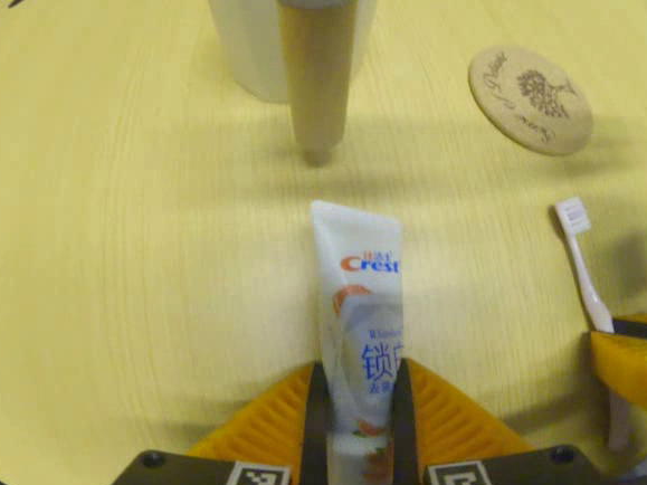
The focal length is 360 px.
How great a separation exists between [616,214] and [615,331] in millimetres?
86

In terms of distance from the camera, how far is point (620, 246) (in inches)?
6.54

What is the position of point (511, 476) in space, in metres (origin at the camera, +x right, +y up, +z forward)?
(0.039, -0.060, 0.054)

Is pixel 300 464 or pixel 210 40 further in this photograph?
pixel 210 40

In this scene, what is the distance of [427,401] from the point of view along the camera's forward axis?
0.106m

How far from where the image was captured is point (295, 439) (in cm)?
8.6

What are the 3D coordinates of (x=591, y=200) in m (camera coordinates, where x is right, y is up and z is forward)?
(0.162, 0.027, 0.172)

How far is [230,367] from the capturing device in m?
0.157

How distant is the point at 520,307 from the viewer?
160mm

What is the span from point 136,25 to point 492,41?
0.264 metres

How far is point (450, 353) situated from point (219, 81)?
209 mm

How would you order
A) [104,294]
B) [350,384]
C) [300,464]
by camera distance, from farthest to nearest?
[104,294] > [350,384] > [300,464]

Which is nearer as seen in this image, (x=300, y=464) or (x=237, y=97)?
(x=300, y=464)

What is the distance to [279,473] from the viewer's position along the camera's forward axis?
0.066 metres

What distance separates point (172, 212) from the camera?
16.7 centimetres

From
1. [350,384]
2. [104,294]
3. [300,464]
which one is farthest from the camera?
[104,294]

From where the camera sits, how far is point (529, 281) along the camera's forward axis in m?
0.163

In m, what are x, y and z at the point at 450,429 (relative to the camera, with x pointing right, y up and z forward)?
(0.035, -0.063, 0.086)

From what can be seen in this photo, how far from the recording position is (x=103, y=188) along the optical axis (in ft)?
0.562

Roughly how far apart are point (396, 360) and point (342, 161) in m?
0.110

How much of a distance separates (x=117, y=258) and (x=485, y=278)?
7.34 inches

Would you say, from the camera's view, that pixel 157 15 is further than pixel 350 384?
Yes

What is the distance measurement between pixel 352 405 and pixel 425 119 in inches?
6.43
